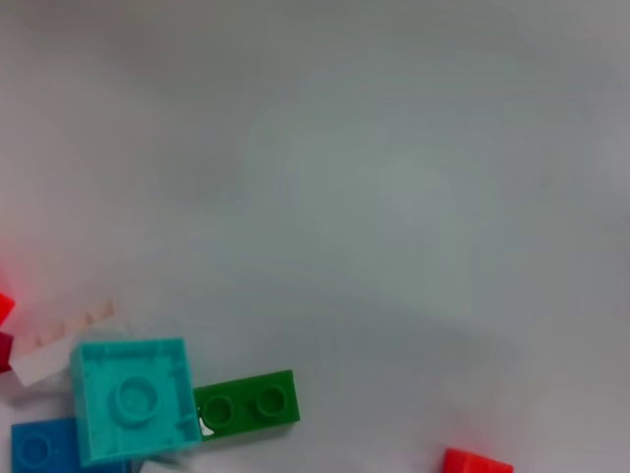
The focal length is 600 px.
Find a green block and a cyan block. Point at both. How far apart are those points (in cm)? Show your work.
Green block: pixel (246, 403), depth ~ 18.1 cm
Cyan block: pixel (133, 399), depth ~ 17.2 cm
Offset in the image plane ~ 3.1 cm
Depth offset = 18.1 - 17.2 = 0.9 cm
Straight-line distance = sqrt(offset in the image plane**2 + depth offset**2) = sqrt(3.1**2 + 0.9**2) = 3.2 cm
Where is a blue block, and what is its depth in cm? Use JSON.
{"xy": [38, 447], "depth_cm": 17.0}
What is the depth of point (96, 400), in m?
0.165
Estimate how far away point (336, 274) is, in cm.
20.4
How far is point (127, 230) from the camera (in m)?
0.200
